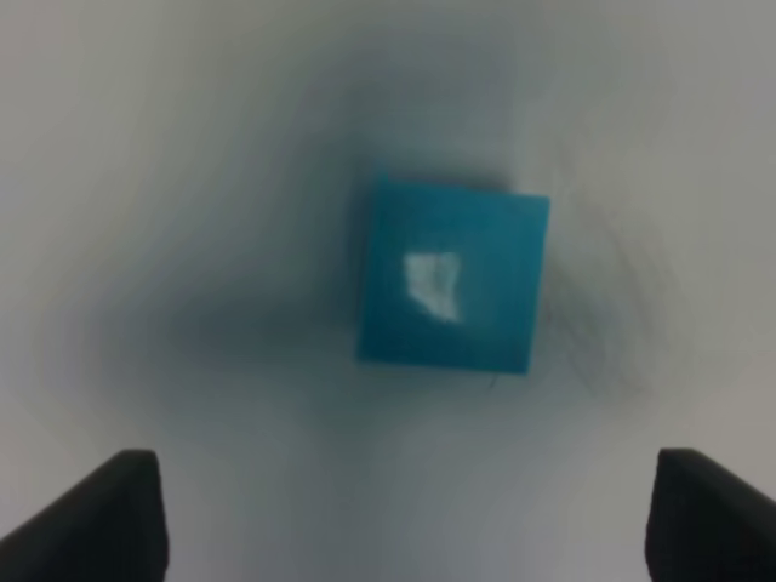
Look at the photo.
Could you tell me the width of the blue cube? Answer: 43 mm
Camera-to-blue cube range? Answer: 182 mm
